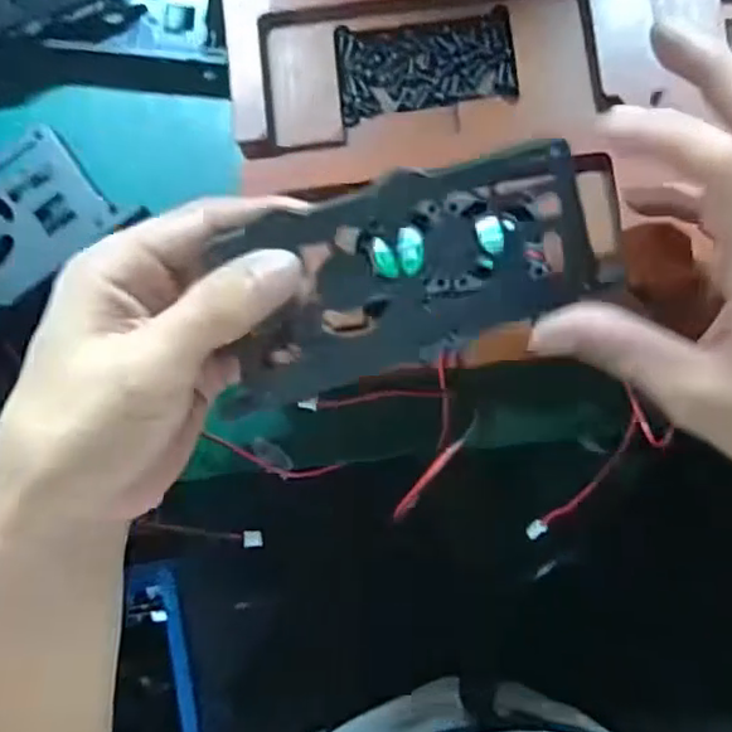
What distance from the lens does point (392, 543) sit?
0.543 metres

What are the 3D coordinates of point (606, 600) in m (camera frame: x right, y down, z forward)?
(0.161, 0.155, 0.496)

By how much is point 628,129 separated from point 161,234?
15.5 centimetres

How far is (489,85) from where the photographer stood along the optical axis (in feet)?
1.103

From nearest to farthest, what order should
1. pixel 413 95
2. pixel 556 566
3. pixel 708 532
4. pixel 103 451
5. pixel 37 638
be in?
pixel 103 451 → pixel 37 638 → pixel 413 95 → pixel 708 532 → pixel 556 566

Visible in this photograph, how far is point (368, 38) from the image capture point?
34.4cm

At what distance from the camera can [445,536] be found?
539 millimetres

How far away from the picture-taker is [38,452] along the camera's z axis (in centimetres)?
24.4

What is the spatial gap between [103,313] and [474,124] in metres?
0.180

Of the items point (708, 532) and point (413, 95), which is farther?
point (708, 532)

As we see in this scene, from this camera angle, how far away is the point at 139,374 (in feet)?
0.779

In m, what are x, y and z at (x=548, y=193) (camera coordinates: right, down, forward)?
(0.067, -0.063, 0.268)

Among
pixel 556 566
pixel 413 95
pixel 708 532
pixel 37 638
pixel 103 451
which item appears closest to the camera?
pixel 103 451

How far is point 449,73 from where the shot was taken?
0.339 m

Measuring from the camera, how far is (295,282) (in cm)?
25.8

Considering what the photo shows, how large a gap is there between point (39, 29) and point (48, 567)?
0.262 metres

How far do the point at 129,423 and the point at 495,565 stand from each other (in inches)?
13.94

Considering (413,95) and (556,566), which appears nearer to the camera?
(413,95)

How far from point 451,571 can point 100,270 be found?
365 mm

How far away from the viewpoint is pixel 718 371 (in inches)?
9.35

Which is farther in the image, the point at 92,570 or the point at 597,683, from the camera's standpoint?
the point at 597,683

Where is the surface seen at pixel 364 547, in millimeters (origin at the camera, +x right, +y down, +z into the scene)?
(2, 128, 543)

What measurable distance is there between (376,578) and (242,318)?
341 millimetres
